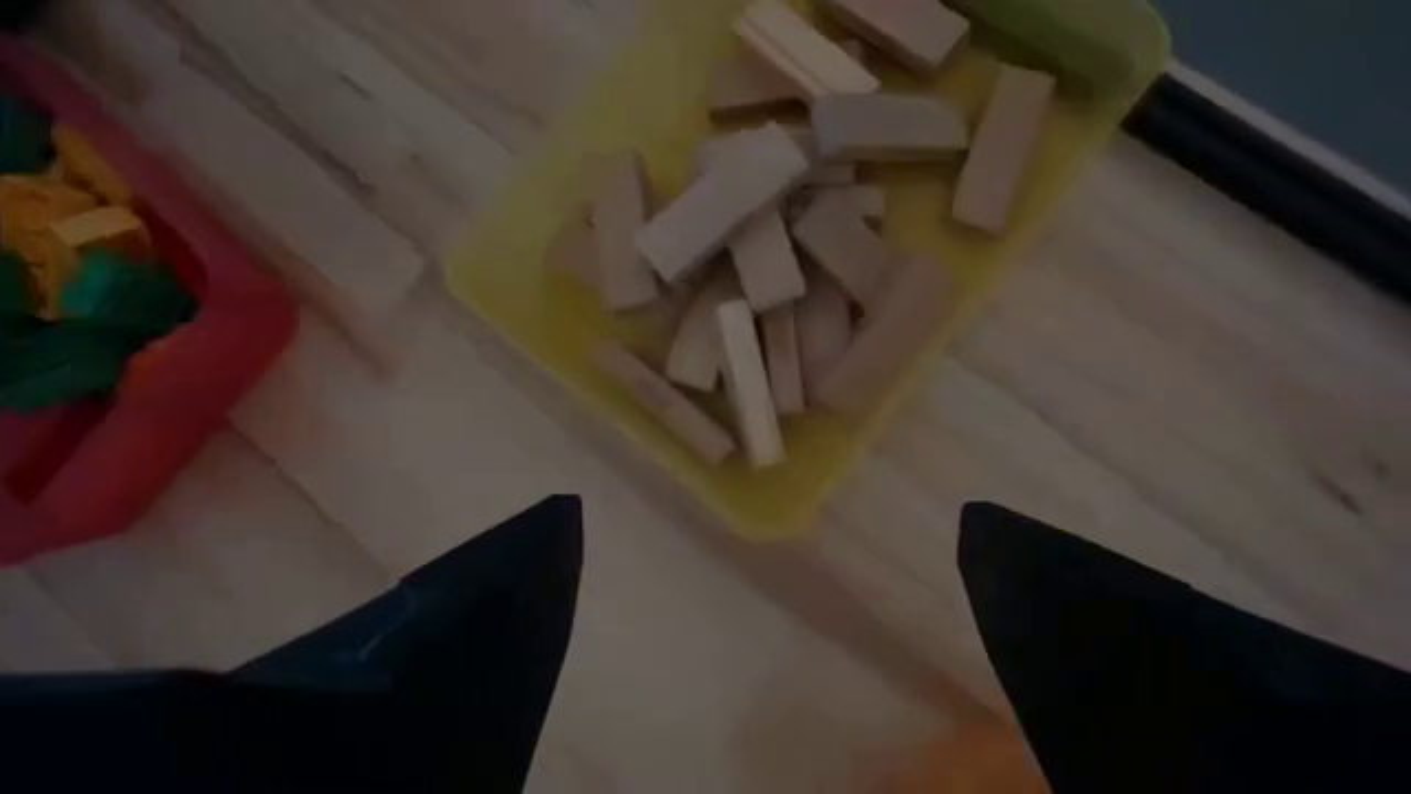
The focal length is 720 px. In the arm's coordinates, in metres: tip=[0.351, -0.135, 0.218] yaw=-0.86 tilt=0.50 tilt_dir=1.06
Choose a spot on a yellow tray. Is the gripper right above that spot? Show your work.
Yellow tray: pixel (1094, 40)
Where the gripper would land: (824, 492)
Offset right in the image: about 0.113 m
Offset up in the image: about 0.184 m
Image right, in the arm's axes = (cos(yaw), sin(yaw)) = (cos(-0.86), sin(-0.86)) = (0.652, -0.758)
Image up, in the arm's axes = (-sin(yaw), cos(yaw)) = (0.758, 0.652)
Move = offset right * image right + offset up * image up = 0.113 * (0.652, -0.758) + 0.184 * (0.758, 0.652) = (0.213, 0.034) m
Goal = tip + move = (0.351, -0.135) + (0.213, 0.034) = (0.564, -0.101) m
Length of the move = sqrt(0.213^2 + 0.034^2) = 0.216 m
Lined up (within 0.02 m)? 0.216 >= 0.02, so no
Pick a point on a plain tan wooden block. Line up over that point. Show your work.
Plain tan wooden block: pixel (1017, 111)
Where the gripper would land: (824, 492)
Offset right in the image: about 0.089 m
Offset up in the image: about 0.170 m
Image right, in the arm's axes = (cos(yaw), sin(yaw)) = (cos(-0.86), sin(-0.86)) = (0.652, -0.758)
Image up, in the arm's axes = (-sin(yaw), cos(yaw)) = (0.758, 0.652)
Move = offset right * image right + offset up * image up = 0.089 * (0.652, -0.758) + 0.170 * (0.758, 0.652) = (0.187, 0.043) m
Goal = tip + move = (0.351, -0.135) + (0.187, 0.043) = (0.538, -0.092) m
Length of the move = sqrt(0.187^2 + 0.043^2) = 0.192 m
Lined up before moving (within 0.02 m)? 0.192 >= 0.02, so no
